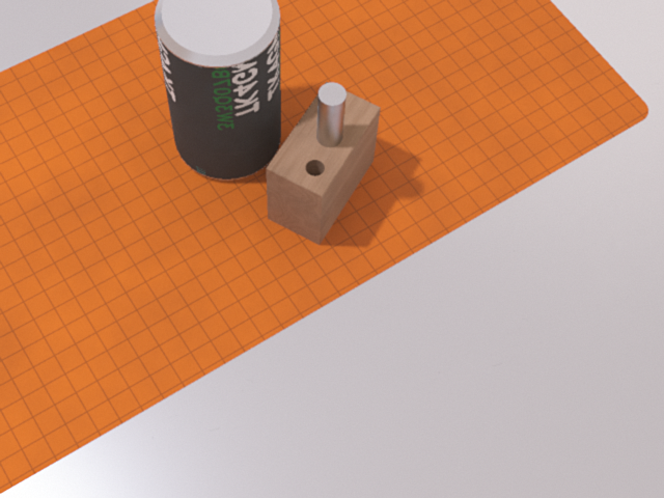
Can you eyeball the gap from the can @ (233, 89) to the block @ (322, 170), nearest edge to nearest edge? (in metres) 0.017
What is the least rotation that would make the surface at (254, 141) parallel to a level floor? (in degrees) 90
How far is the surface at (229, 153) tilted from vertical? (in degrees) 0
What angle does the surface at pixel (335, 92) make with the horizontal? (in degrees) 0
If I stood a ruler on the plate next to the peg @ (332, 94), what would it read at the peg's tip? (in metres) 0.041
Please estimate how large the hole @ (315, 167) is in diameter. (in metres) 0.011
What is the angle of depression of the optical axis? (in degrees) 63
